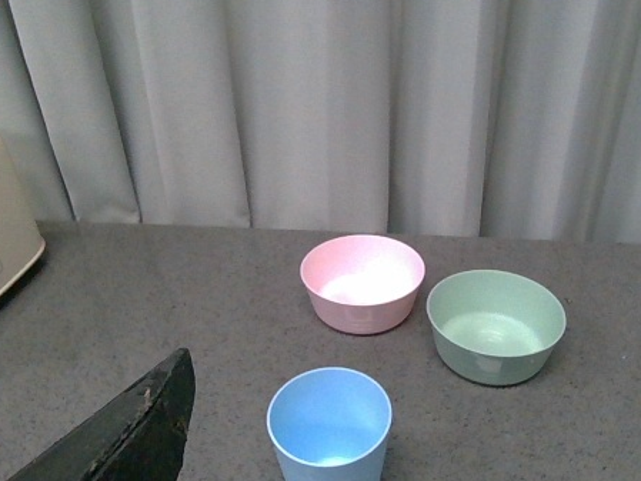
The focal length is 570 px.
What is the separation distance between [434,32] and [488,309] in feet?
0.94

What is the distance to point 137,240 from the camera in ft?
2.29

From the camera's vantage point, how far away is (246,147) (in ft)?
2.21

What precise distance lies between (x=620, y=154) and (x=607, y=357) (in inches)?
11.14

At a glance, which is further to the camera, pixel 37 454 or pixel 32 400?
pixel 32 400

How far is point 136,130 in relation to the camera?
0.68 metres

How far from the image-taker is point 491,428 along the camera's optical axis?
42.8 cm

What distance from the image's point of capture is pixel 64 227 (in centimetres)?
73.0

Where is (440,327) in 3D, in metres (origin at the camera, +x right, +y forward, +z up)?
(0.110, 0.514, -0.080)

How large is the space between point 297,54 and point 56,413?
15.74 inches

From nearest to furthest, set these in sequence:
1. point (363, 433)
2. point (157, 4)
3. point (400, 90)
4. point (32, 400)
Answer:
point (363, 433), point (32, 400), point (157, 4), point (400, 90)

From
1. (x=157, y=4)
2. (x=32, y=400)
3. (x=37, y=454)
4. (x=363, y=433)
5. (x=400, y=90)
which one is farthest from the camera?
(x=400, y=90)

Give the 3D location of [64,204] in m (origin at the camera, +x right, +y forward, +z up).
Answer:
(-0.321, 0.745, 0.045)

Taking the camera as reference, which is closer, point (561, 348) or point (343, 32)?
point (561, 348)

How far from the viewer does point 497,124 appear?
0.64m

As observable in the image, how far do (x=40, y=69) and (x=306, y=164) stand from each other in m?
0.29

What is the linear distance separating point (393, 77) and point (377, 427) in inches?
15.59

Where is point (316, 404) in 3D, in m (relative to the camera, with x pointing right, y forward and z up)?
(-0.002, 0.391, -0.112)

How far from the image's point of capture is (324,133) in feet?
2.09

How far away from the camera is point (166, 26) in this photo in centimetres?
57.5

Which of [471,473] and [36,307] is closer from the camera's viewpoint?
[471,473]

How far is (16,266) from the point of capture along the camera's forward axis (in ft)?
2.00

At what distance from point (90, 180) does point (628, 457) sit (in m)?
0.63
